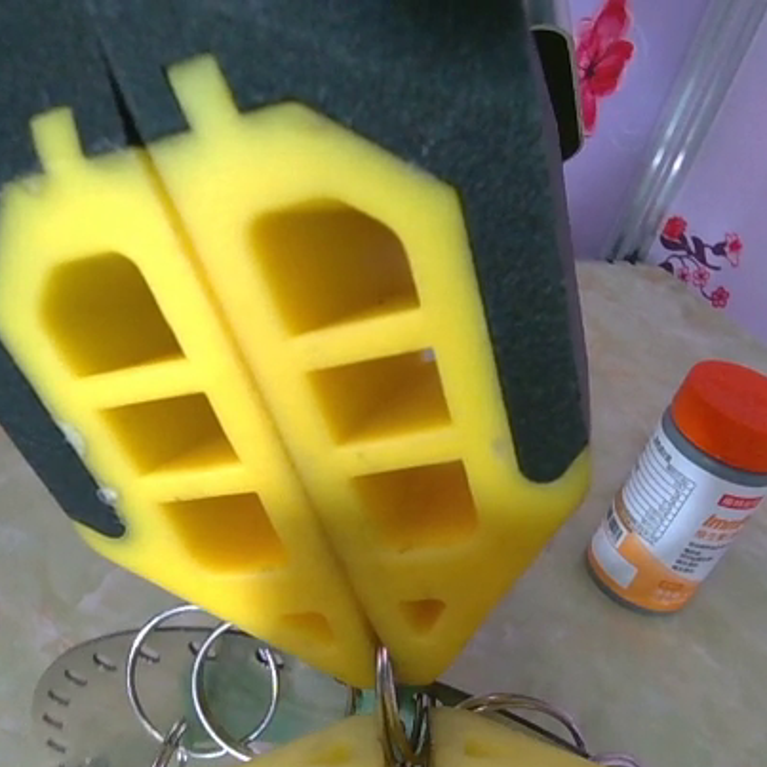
Input: the orange-capped bottle broader than 3.5 in
(yes/no)
Output: No
Input: What would the orange-capped bottle measure tip to tip? I need it in inches. Number only.
Output: 4.5
Input: Estimate how far from the lens the orange-capped bottle is. I need it in inches. Number only.
Output: 11.0
